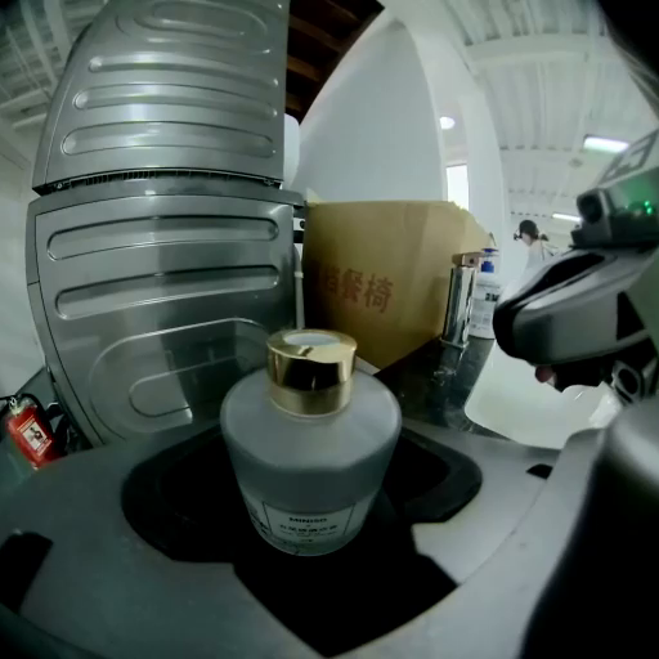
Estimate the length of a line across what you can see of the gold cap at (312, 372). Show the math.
Actual span ≈ 3.6 cm
Endpoints: (268, 372), (352, 372)
Span in pixels = 352 − 268 = 84 px
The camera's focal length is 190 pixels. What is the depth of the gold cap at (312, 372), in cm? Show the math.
Distance from the camera = focal length × actual span ÷ span in pixels = 190 × 3.6 ÷ 84 = 8.1 cm
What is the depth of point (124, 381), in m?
0.27
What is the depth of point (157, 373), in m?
0.30
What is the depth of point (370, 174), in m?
0.92
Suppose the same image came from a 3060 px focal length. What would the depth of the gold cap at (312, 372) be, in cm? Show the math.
Distance from the camera = focal length × actual span ÷ span in pixels = 3060 × 3.6 ÷ 84 = 131.1 cm
